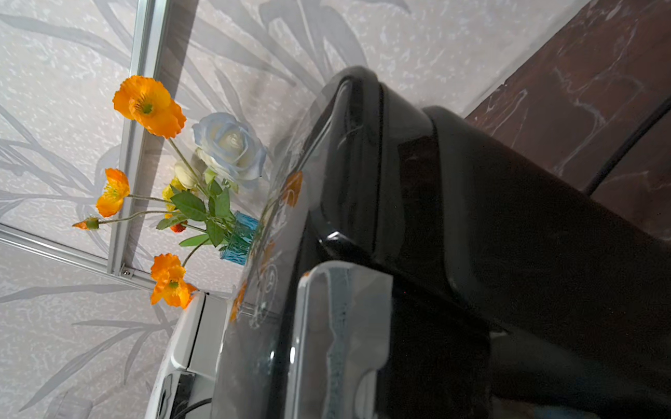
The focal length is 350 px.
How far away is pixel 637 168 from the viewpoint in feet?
0.908

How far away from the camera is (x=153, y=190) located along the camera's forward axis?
2.211ft

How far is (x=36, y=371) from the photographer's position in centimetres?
70.5

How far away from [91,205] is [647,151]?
2.858 feet

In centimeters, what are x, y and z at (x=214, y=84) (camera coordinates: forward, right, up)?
(51.1, -17.8, 16.6)

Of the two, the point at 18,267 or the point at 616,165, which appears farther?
the point at 18,267

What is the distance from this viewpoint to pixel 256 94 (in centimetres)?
52.0

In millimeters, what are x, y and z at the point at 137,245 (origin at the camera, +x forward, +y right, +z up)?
(818, -488, -84)

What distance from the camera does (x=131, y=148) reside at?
1.800ft

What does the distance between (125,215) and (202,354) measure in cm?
45.3

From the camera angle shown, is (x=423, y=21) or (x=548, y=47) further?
(x=423, y=21)

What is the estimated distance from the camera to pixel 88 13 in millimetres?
443

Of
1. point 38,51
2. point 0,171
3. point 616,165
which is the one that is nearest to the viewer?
point 616,165

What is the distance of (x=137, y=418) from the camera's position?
2.509 feet

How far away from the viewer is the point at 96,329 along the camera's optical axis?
80.5cm

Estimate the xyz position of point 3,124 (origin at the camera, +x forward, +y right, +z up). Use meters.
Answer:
(0.571, -0.572, 0.135)

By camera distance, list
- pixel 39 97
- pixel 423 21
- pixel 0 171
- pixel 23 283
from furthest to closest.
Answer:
pixel 23 283 → pixel 0 171 → pixel 39 97 → pixel 423 21

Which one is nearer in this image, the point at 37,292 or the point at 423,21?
the point at 423,21

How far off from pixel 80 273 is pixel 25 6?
62.5cm

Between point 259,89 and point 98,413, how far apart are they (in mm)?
770

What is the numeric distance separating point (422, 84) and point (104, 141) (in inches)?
20.82

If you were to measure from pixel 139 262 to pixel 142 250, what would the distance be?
65 mm

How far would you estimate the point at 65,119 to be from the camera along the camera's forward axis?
56.0 cm
